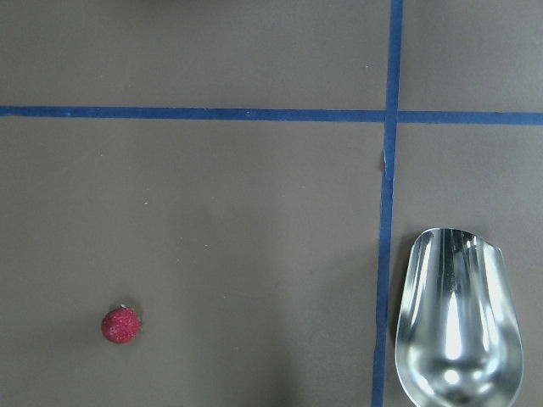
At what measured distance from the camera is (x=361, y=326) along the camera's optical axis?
1.144ft

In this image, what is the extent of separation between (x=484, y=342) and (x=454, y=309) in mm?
36

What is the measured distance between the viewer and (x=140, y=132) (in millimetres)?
354

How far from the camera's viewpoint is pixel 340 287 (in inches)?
13.70

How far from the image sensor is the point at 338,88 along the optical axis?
1.108 feet

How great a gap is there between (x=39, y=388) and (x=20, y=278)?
10.9 cm

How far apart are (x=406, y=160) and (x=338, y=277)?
0.386ft

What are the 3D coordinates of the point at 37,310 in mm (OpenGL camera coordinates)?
(-223, -103, -372)

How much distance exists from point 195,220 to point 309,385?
0.597 feet

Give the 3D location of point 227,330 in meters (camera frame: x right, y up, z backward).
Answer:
(-0.041, -0.117, -0.358)

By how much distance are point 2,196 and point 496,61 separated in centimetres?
45.7

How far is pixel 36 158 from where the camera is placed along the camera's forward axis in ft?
1.191

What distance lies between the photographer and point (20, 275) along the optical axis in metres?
0.371

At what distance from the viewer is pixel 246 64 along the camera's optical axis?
34.3 cm

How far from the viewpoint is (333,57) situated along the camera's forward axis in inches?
13.25

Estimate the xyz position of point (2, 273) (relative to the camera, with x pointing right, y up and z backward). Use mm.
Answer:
(-258, -68, -372)

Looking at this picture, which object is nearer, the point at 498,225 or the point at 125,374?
the point at 498,225

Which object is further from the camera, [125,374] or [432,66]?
[125,374]

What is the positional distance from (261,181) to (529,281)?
0.246 m

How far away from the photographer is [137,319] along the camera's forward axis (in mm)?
355
